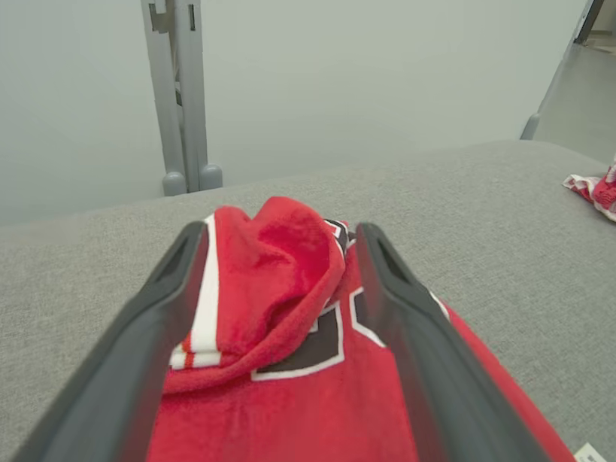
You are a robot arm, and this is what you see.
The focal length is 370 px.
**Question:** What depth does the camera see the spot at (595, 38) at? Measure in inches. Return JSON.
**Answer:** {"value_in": 143.7}

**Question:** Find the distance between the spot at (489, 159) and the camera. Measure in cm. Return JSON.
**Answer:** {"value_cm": 50.1}

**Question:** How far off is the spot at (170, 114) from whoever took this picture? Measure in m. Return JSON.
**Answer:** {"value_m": 0.571}

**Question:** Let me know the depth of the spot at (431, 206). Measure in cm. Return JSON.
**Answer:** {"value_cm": 37.5}

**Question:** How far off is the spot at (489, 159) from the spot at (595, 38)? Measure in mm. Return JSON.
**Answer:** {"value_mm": 4441}

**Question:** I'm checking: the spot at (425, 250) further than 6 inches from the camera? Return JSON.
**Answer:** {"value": true}

